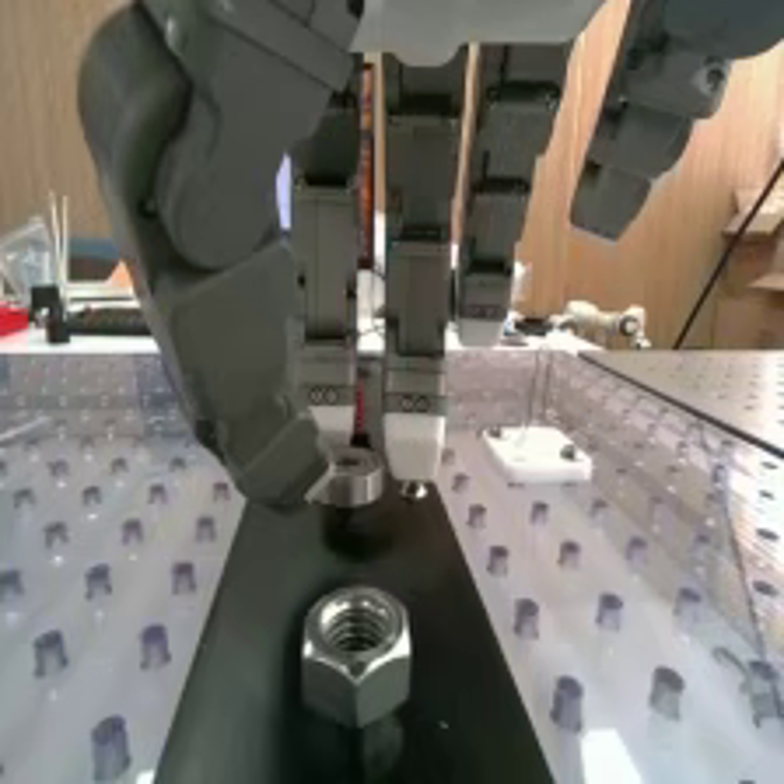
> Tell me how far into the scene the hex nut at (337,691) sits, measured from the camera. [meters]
0.076 metres
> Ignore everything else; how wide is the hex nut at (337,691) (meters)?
0.017 metres
